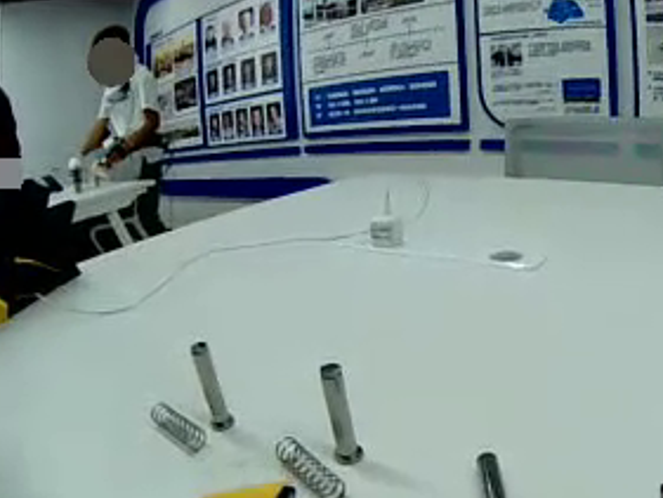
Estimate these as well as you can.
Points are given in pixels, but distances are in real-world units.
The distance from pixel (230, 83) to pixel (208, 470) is 365.0 centimetres.
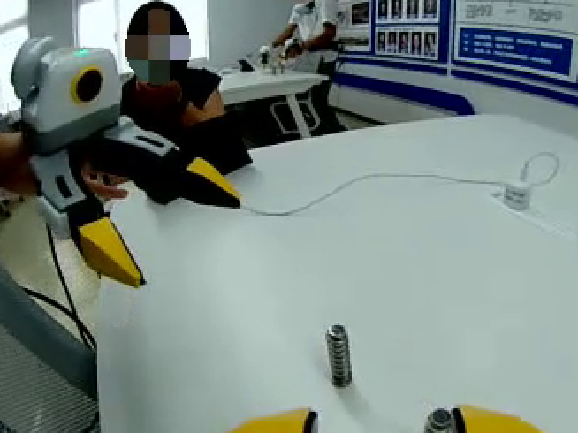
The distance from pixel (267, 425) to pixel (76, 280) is 221.8 centimetres.
